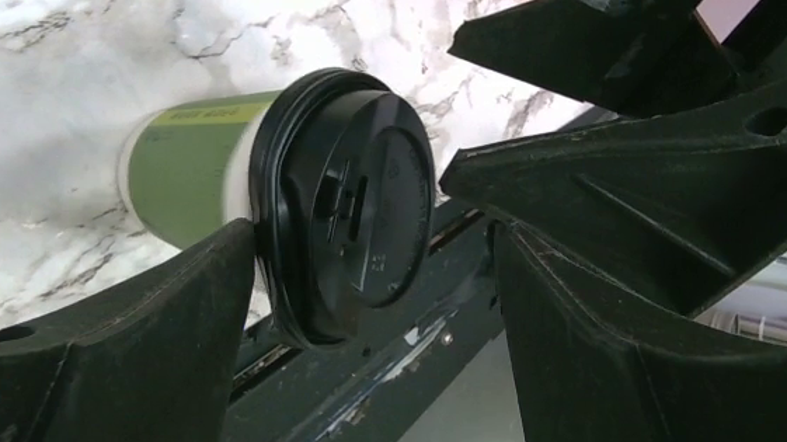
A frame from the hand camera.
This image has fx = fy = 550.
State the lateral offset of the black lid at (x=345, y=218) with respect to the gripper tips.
0.9 cm to the left.
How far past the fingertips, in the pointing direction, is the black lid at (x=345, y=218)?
0.8 cm.
